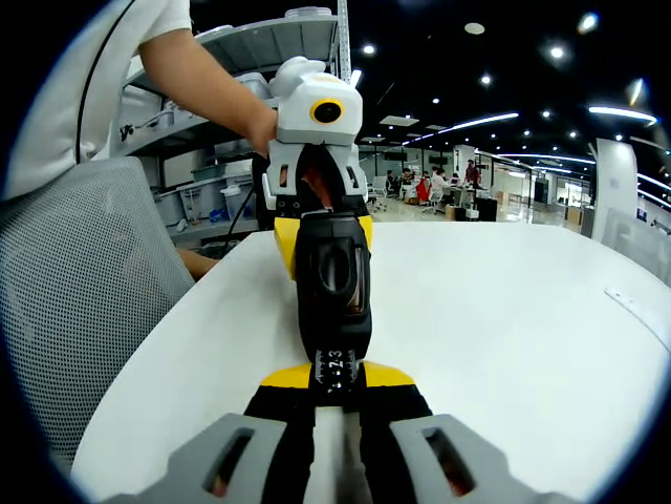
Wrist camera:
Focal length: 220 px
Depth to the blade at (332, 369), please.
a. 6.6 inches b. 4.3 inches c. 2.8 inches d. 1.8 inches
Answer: b
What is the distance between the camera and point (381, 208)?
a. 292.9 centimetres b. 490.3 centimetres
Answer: b
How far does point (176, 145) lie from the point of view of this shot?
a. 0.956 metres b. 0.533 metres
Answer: a
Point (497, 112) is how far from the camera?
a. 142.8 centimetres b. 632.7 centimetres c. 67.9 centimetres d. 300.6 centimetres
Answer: d
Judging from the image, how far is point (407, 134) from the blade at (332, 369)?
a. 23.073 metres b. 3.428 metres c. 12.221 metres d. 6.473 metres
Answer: d
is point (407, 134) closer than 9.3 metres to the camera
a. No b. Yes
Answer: b
